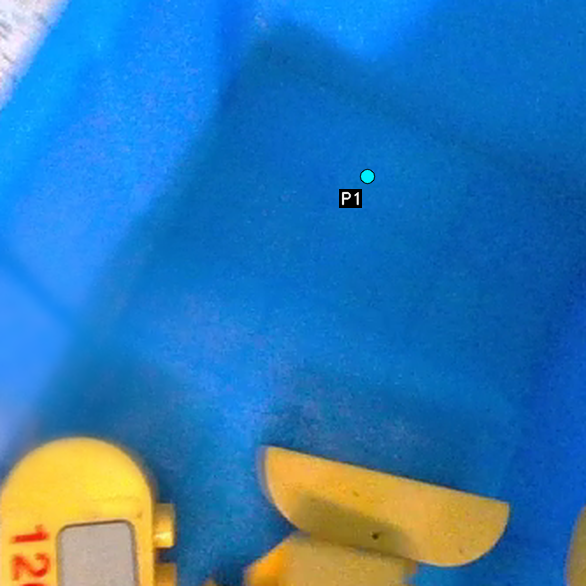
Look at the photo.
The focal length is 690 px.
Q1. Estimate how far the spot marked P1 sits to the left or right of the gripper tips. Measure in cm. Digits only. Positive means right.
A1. 4.3

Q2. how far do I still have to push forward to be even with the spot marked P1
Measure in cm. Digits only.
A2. 14.9

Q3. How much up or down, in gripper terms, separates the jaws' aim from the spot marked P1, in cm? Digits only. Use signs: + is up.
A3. 0.5

